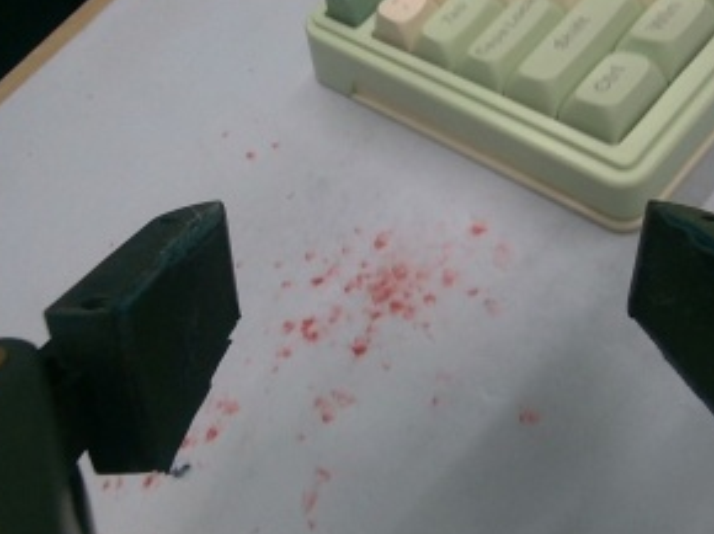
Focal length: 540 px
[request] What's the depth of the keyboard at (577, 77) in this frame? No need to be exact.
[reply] The depth is 14 centimeters.
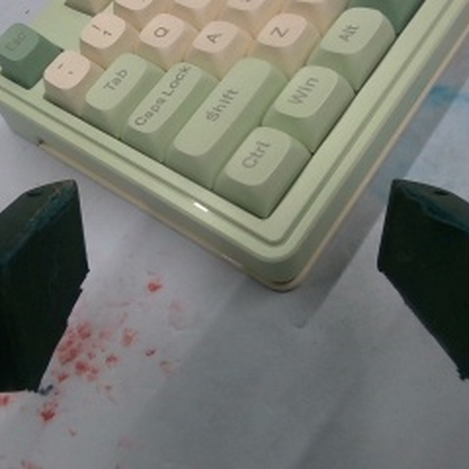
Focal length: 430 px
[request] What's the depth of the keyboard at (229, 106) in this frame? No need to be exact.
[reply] The depth is 12 centimeters.
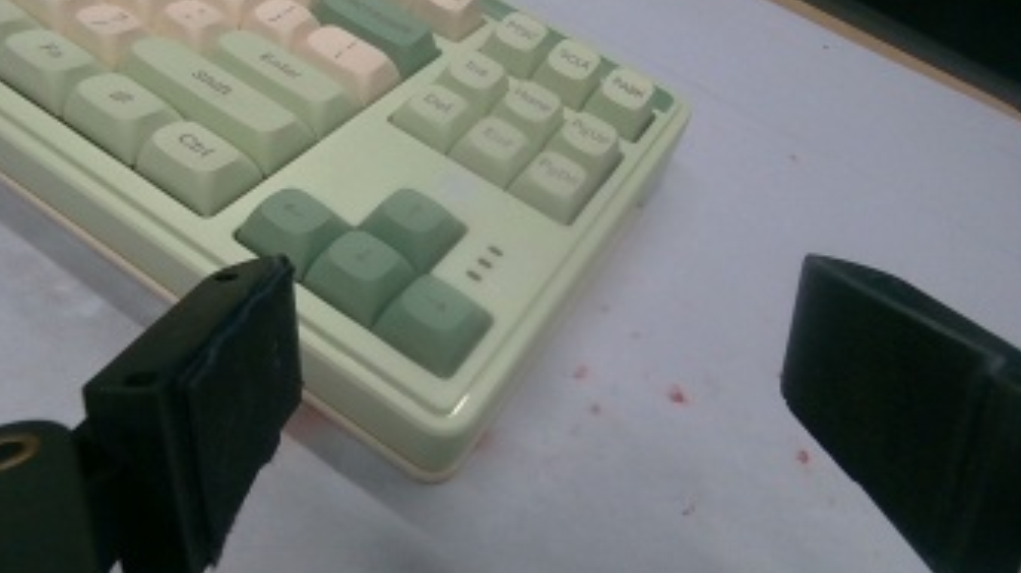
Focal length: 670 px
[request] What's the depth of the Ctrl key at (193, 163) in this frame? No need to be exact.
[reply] The depth is 15 centimeters.
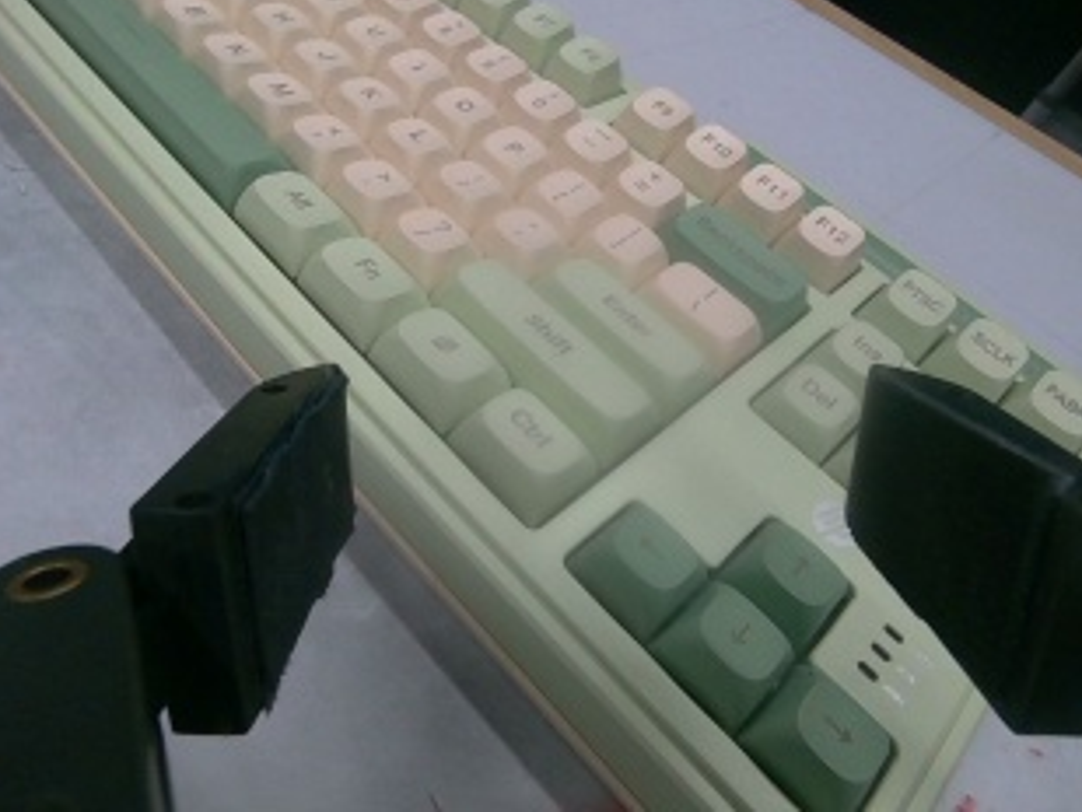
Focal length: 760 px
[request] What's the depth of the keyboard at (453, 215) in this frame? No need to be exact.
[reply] The depth is 17 centimeters.
